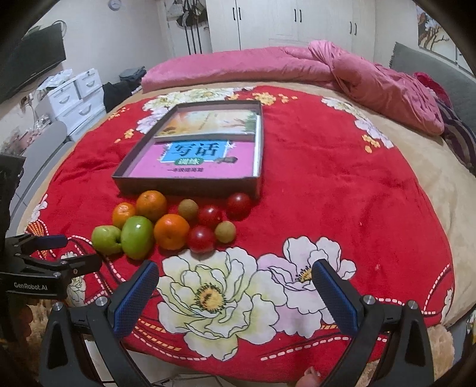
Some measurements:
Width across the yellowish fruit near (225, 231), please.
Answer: Around 23 mm, I'd say.
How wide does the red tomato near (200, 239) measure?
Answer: Approximately 30 mm.
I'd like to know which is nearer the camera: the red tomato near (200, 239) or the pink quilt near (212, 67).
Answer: Should be the red tomato.
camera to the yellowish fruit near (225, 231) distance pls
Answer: Approximately 195 mm.
